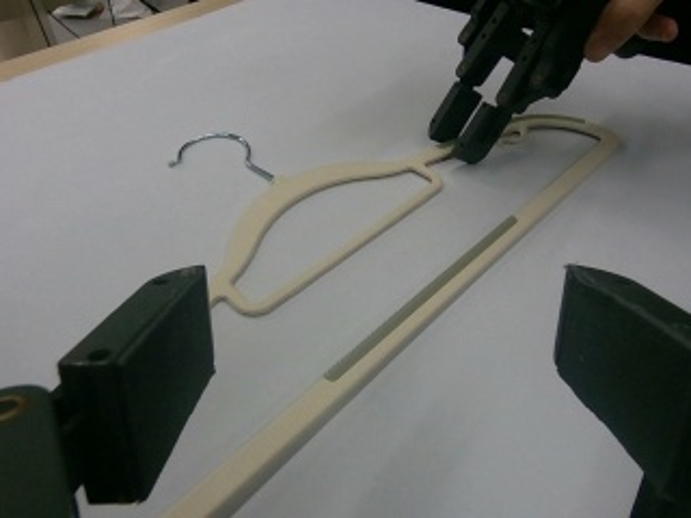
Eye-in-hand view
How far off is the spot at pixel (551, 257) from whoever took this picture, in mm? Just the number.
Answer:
263
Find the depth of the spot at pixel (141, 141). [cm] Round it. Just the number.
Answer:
33
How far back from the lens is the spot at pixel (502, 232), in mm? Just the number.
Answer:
275
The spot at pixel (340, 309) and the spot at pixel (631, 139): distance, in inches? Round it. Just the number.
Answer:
11
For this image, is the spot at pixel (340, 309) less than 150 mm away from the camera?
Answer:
Nope.
